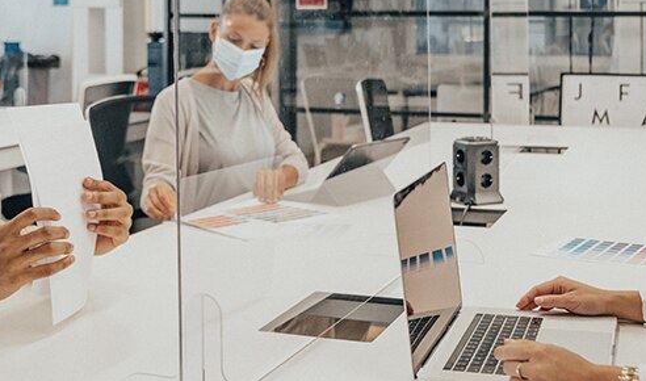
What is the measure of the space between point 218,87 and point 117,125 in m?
1.87

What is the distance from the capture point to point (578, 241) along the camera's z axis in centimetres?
241

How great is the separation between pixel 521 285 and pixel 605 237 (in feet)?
1.76

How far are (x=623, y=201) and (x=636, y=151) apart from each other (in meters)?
1.17

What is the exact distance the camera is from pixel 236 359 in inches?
54.9

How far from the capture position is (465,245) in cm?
236

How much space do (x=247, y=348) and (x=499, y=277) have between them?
2.56 feet

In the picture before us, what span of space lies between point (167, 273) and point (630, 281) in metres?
0.86

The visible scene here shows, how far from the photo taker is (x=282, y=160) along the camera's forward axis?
155cm

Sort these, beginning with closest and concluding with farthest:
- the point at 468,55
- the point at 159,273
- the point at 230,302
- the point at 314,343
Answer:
1. the point at 230,302
2. the point at 314,343
3. the point at 159,273
4. the point at 468,55

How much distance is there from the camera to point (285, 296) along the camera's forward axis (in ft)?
5.06

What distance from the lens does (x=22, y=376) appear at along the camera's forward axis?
56.4 inches

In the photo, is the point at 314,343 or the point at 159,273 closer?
the point at 314,343

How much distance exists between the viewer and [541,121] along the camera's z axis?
274 inches

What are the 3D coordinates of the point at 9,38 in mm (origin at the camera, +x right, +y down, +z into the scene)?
(-2837, -1375, 9634)

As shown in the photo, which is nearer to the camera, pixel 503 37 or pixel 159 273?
pixel 159 273

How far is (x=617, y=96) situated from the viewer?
536 centimetres

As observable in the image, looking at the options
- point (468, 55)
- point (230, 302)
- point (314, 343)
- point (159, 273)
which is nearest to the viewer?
point (230, 302)

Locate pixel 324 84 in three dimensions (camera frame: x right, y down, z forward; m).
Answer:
(0.00, -0.17, 1.71)

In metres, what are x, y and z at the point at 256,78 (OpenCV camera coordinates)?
(-0.09, -0.15, 1.42)

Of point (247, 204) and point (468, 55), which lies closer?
point (247, 204)

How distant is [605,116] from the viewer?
210 inches

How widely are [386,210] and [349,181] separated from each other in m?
0.07
